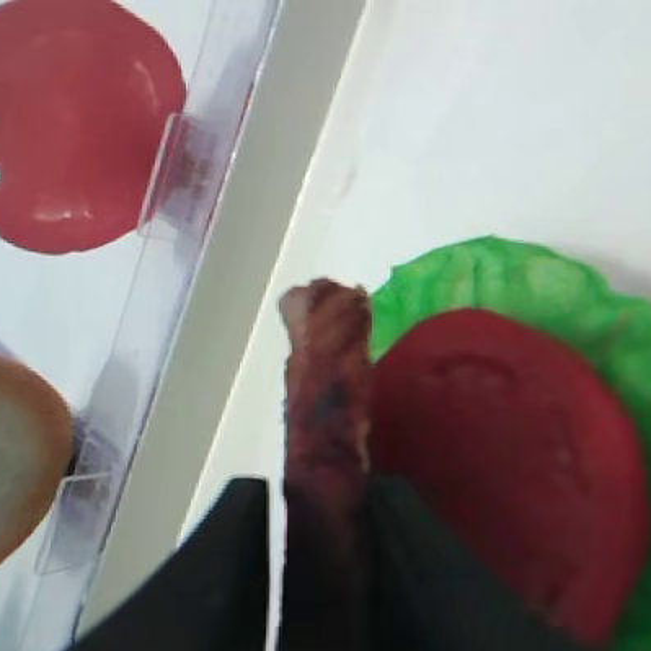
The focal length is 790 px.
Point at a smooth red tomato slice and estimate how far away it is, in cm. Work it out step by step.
Location: (495, 416)
Edge pixels: (397, 342), (645, 559)
Apparent span = √((645 - 397)² + (559 - 342)²) = 330 px
True span ≈ 6.8 cm
Distance from the camera = focal length · true span / apparent span = 790 · 6.8 / 330 = 16.3 cm
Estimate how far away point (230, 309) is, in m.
0.259
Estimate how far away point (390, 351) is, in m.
0.183
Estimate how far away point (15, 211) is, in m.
0.246
